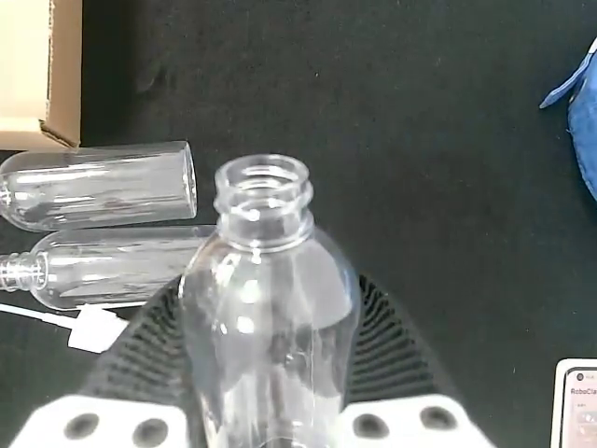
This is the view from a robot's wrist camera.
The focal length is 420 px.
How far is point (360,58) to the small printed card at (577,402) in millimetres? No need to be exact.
274

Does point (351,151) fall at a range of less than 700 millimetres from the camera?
yes

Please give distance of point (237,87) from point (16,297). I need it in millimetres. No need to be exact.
172

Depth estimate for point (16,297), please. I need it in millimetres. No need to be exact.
235

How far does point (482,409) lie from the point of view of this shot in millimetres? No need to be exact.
278

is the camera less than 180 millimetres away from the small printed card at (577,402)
no

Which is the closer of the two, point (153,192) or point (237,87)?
point (153,192)

